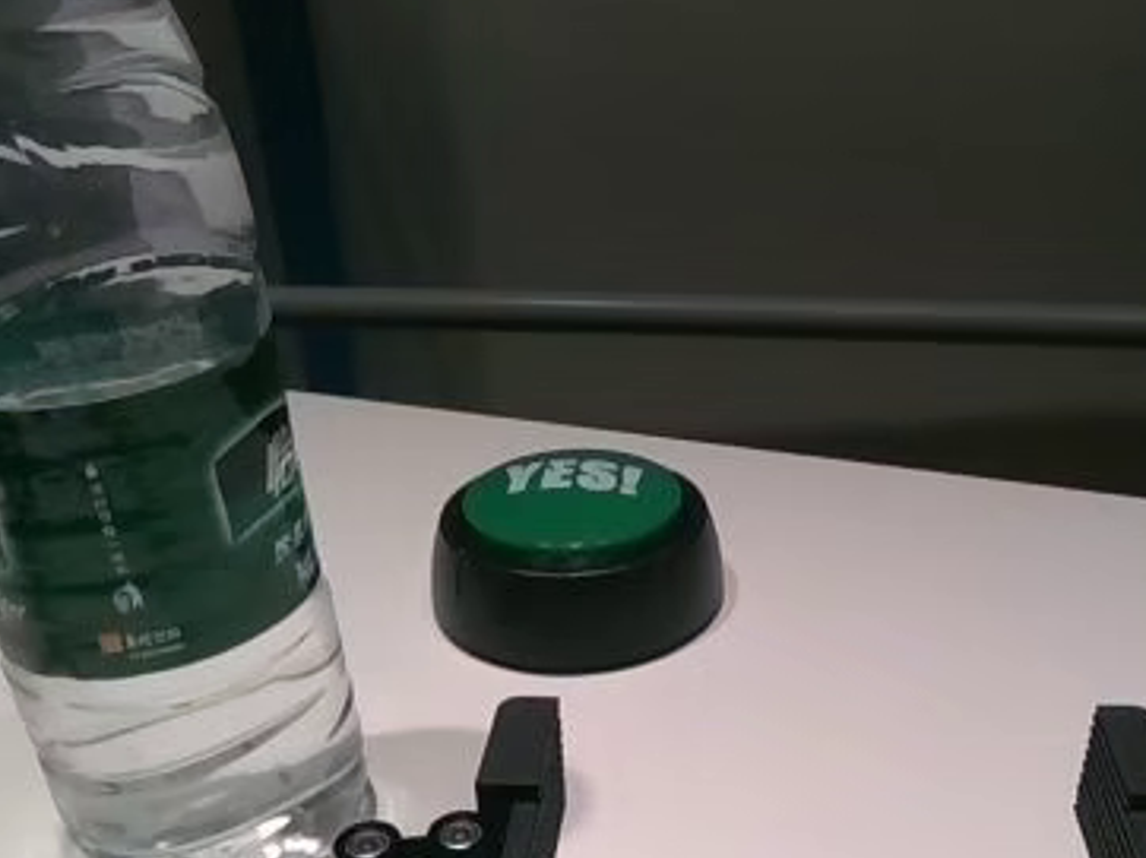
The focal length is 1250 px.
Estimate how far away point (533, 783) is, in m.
0.152
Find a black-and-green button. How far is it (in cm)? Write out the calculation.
Pixel: (577, 561)
Endpoints: (435, 561), (720, 561)
Apparent span = 720 - 435 = 285 px
Real span: about 8.1 cm
Distance = focal length * real span / apparent span = 1250 * 8.1 / 285 = 35.5 cm
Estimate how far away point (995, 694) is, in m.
0.339
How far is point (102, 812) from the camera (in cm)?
24.5
